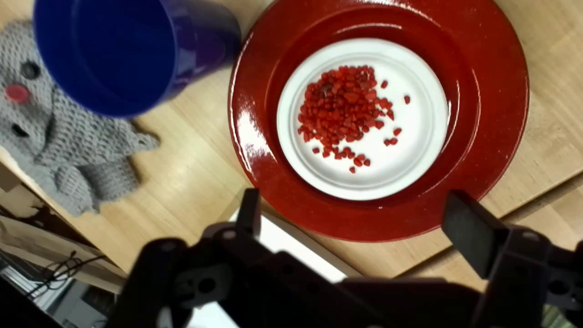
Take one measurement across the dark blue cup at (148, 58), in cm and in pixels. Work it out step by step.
True size: about 14.5 cm
Edge pixels: (42, 58), (234, 58)
Size in the image = 234 - 42 = 192 px
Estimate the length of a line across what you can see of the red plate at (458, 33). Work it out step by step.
True size: about 25.7 cm
Edge pixels: (230, 120), (525, 120)
Size in the image = 525 - 230 = 295 px
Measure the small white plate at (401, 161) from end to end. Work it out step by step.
True size: about 15.2 cm
Edge pixels: (281, 146), (443, 92)
Size in the image = sqrt((443 - 281)^2 + (146 - 92)^2) = 171 px
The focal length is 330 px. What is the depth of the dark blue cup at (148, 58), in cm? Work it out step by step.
Distance from the camera = focal length * true size / size in the image = 330 * 14.5 / 192 = 24.9 cm
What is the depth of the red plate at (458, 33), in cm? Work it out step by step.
Distance from the camera = focal length * true size / size in the image = 330 * 25.7 / 295 = 28.7 cm
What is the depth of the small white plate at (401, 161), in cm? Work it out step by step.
Distance from the camera = focal length * true size / size in the image = 330 * 15.2 / 171 = 29.3 cm
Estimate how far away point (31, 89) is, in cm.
34.9
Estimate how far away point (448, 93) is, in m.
0.293
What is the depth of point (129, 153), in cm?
37.2
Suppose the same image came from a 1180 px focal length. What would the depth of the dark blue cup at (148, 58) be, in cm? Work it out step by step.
Distance from the camera = focal length * true size / size in the image = 1180 * 14.5 / 192 = 89.1 cm
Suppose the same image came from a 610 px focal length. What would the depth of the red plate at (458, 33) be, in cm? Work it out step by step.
Distance from the camera = focal length * true size / size in the image = 610 * 25.7 / 295 = 53.1 cm
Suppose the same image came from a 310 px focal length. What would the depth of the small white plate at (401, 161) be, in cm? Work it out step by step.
Distance from the camera = focal length * true size / size in the image = 310 * 15.2 / 171 = 27.6 cm
